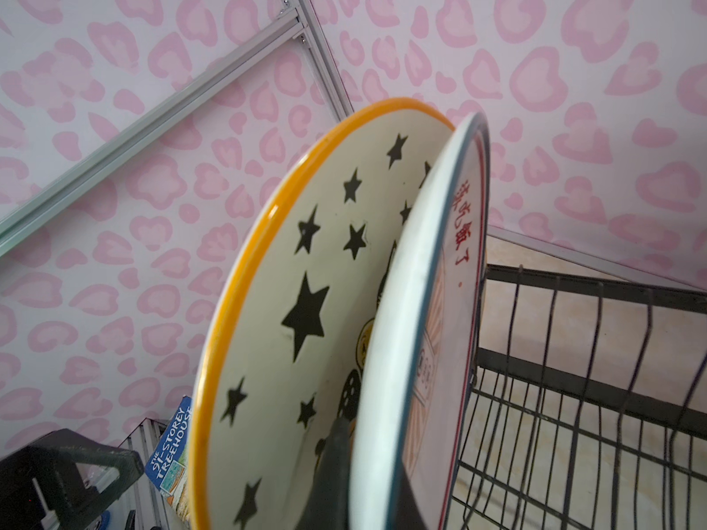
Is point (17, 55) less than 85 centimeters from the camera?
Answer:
yes
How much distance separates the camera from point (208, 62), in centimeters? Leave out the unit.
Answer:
50.8
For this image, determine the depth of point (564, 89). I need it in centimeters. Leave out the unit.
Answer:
35.3
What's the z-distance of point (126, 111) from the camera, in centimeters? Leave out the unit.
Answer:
46.8
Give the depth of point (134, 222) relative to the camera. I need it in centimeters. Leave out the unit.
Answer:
52.2
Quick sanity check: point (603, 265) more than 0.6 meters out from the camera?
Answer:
no
